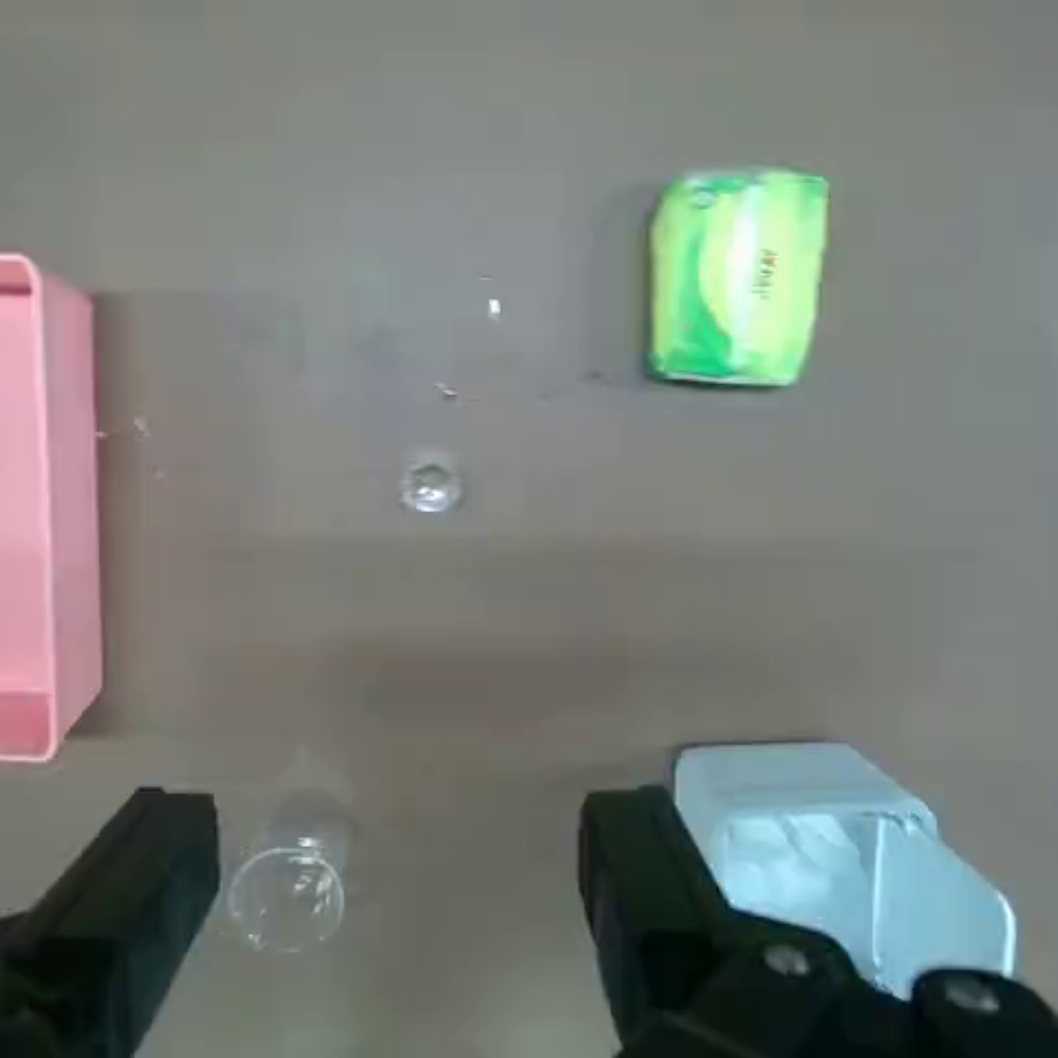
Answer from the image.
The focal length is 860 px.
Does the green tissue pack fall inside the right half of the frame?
yes
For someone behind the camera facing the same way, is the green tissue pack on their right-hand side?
yes
